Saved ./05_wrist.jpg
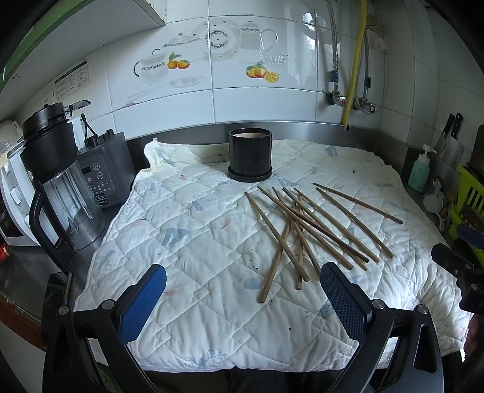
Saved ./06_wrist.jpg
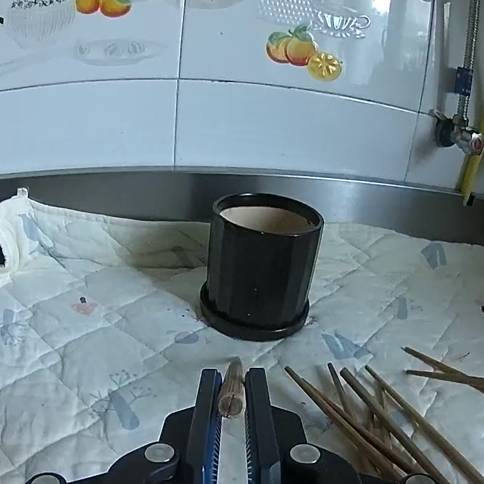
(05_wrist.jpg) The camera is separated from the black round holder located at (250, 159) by 415 mm.
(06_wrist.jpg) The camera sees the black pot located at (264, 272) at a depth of 324 mm.
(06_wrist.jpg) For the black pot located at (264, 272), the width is 99 mm.
